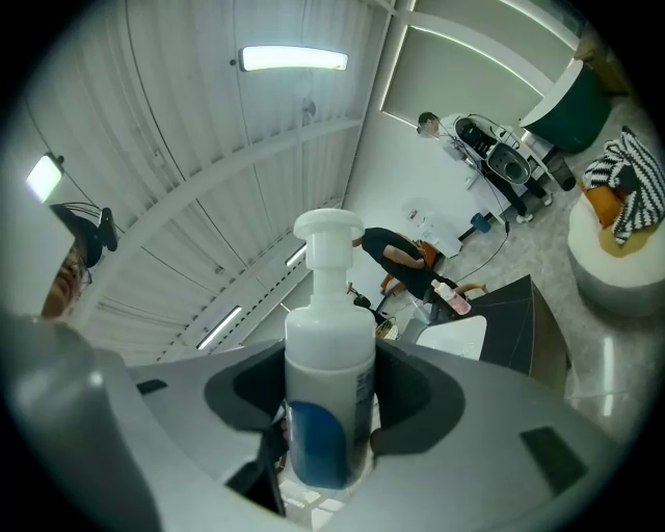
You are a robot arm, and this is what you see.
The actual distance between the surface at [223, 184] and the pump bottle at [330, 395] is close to one hundred ninety-two centimetres.
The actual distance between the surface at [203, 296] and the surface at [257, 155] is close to two hundred twenty-one centimetres.
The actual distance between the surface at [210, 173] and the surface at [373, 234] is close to one hundred fifty-seven centimetres.
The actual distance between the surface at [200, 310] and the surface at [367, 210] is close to four hundred one centimetres.
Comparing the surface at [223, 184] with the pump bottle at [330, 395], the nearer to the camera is the pump bottle at [330, 395].
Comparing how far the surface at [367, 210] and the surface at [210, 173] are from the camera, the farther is the surface at [367, 210].
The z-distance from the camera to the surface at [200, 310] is two hundred sixteen centimetres.
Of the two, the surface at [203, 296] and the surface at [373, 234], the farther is the surface at [203, 296].
